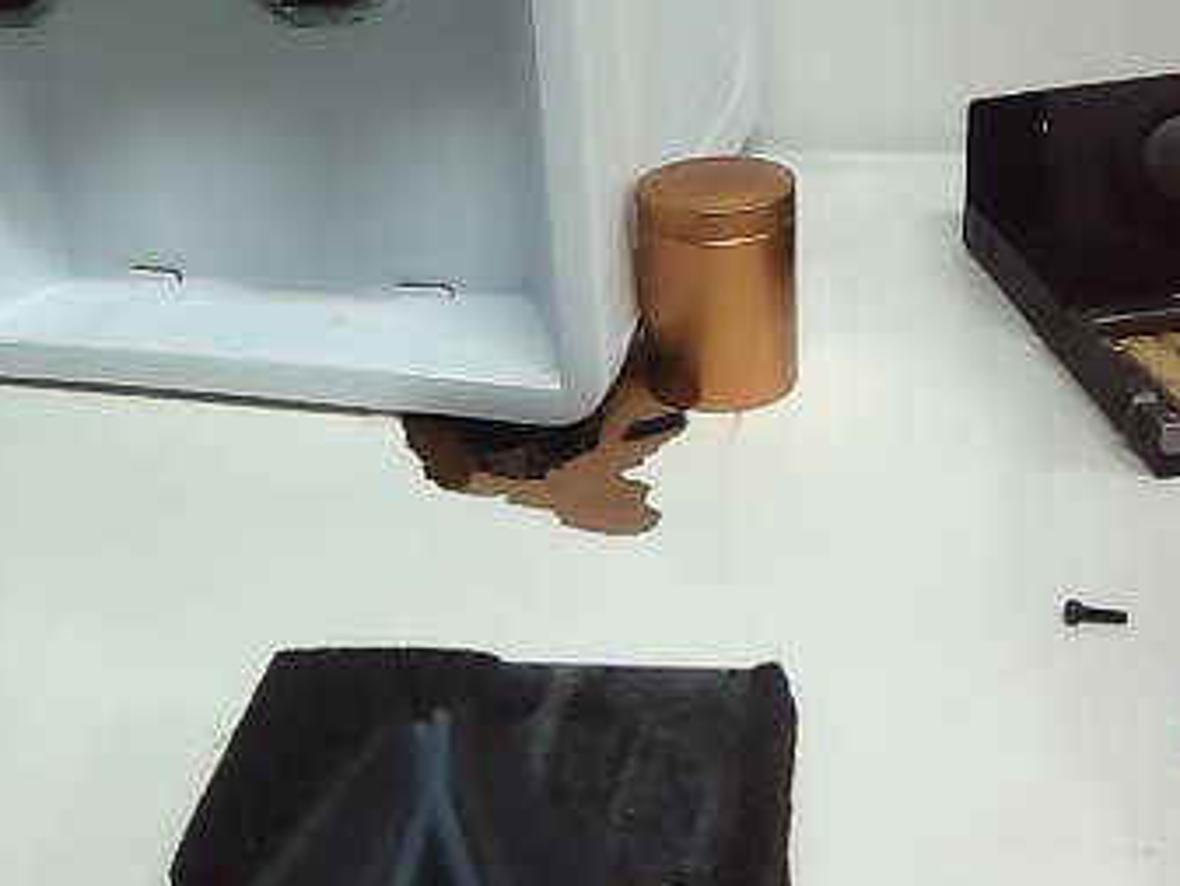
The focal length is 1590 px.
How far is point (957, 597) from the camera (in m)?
0.38
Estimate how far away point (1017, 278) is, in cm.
51.0
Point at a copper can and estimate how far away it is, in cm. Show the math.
Pixel: (712, 211)
Opposite edges: (714, 159), (714, 407)
Apparent size = 407 - 159 = 248 px
Actual size ≈ 7.4 cm
Depth = focal length * actual size / apparent size = 1590 * 7.4 / 248 = 47.4 cm
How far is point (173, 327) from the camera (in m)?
0.52
